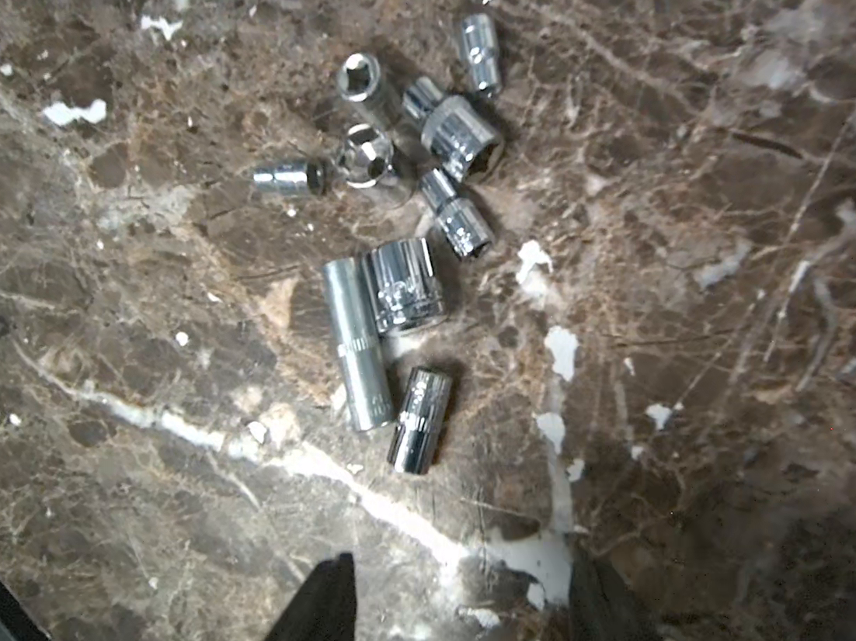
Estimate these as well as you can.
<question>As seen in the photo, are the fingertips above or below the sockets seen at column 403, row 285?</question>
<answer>below</answer>
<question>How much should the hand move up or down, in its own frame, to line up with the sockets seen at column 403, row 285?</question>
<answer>up 27 millimeters</answer>
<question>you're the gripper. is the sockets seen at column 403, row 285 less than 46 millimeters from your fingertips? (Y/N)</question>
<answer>N</answer>
